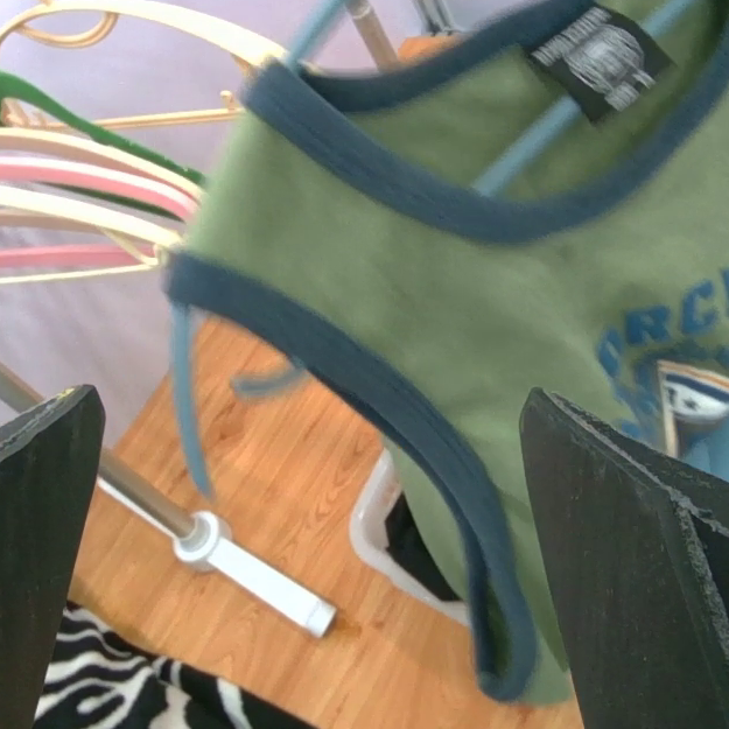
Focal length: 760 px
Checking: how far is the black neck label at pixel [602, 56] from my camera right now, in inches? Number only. 10.7
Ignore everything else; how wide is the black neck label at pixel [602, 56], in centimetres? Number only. 3.8
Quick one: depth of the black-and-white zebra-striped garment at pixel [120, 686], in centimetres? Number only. 62.7
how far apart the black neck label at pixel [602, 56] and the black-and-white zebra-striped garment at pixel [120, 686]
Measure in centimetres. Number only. 59.9
